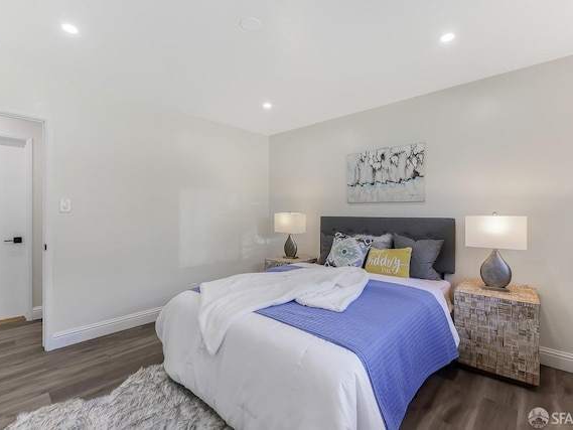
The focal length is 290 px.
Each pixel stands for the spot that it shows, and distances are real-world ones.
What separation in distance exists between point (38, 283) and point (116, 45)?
3.01 meters

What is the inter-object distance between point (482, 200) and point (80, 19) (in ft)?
11.0

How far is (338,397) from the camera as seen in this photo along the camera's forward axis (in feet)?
3.70

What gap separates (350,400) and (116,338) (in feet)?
8.50

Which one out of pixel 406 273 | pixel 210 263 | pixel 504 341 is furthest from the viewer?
pixel 210 263

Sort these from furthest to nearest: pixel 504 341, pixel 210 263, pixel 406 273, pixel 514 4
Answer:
pixel 210 263 → pixel 406 273 → pixel 504 341 → pixel 514 4

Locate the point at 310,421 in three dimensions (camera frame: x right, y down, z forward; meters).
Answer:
(0.10, 0.84, 1.17)

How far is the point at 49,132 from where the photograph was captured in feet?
8.43

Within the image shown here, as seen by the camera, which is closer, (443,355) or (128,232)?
(443,355)

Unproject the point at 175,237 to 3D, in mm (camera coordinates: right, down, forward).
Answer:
(-1310, 262, 3410)

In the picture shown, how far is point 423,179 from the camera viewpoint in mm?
2917

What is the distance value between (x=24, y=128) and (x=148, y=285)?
2.33 metres

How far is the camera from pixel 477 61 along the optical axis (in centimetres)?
226

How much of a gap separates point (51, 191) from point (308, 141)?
288 cm

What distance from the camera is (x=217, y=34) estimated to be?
1962 mm

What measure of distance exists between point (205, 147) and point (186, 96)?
787mm

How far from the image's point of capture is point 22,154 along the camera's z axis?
341 centimetres

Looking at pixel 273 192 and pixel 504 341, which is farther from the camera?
pixel 273 192

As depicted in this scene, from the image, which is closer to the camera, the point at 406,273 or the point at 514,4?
the point at 514,4

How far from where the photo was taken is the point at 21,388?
203 centimetres

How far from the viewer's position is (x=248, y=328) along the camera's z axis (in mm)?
1508

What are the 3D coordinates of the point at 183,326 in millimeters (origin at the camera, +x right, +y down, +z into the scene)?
(-671, 730, 1881)

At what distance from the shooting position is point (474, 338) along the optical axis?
7.06 feet
